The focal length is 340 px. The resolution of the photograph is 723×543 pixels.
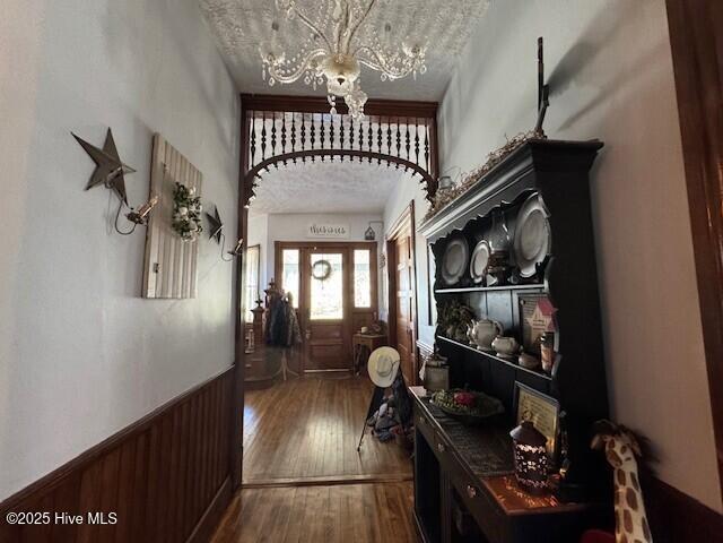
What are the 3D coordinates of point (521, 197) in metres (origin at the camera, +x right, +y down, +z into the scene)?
(0.60, -0.28, 1.28)

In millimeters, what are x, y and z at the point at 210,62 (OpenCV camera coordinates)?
(-903, -1249, 2031)

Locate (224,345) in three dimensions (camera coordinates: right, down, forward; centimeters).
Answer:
(-93, 50, 231)

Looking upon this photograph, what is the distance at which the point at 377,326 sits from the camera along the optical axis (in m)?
5.70

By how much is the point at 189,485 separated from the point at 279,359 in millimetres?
3816

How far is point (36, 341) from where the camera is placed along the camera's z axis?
826mm

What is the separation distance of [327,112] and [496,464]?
2.54m

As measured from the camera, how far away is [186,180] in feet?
5.45

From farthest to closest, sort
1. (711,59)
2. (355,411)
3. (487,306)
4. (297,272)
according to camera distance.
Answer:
1. (297,272)
2. (355,411)
3. (487,306)
4. (711,59)

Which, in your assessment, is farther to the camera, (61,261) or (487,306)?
(487,306)

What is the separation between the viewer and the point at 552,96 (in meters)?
1.28

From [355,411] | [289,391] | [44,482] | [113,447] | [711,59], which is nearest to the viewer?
[711,59]

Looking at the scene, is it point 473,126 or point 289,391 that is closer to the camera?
point 473,126

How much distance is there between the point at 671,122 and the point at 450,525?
1573mm

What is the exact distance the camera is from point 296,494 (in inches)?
91.9

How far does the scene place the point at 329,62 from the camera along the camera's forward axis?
1.34m

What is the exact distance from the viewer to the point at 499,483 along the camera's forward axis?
3.40ft

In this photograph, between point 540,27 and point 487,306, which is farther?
point 487,306

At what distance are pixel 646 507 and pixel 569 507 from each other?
179mm

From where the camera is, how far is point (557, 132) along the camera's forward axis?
4.11 feet

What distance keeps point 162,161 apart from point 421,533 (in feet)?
7.30

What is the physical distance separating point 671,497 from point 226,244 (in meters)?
2.41

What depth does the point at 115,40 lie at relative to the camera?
113cm
